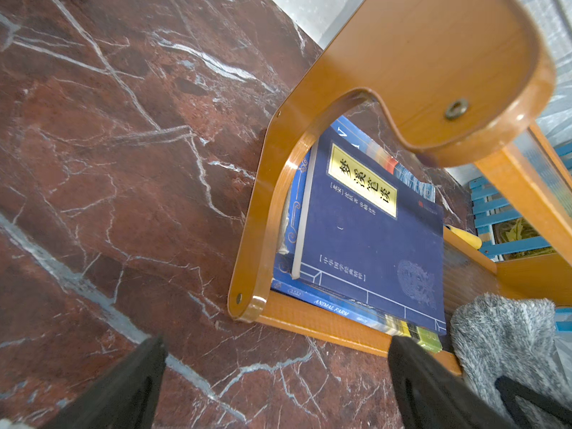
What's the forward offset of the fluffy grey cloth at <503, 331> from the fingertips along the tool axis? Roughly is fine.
0.12 m.
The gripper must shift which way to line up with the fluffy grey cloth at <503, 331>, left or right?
Right.
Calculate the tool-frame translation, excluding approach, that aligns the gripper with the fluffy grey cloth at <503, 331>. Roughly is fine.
Right 0.25 m; down 0.14 m.
